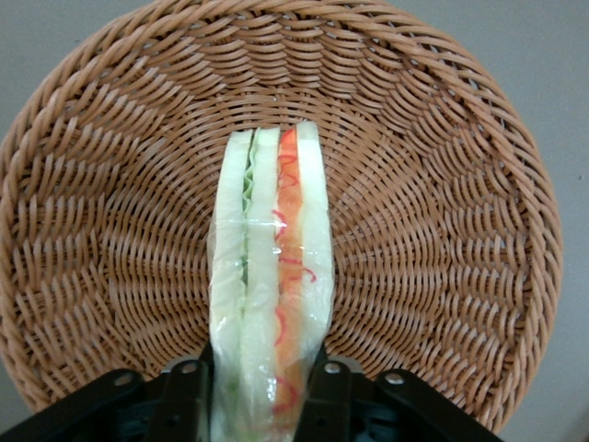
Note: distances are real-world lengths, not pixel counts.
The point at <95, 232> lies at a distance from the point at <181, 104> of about 9.5 centimeters.
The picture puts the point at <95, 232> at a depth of 21.8 centimeters.
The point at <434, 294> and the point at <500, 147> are 10.0 centimeters apart.
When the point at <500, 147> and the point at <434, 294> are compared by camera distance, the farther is the point at <434, 294>.
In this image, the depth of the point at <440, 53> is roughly 15.9 centimeters.
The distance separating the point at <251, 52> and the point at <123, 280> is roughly 15.6 centimeters.
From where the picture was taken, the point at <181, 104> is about 20.2 centimeters away.
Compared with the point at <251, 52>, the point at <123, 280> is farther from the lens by 4.3 centimeters.
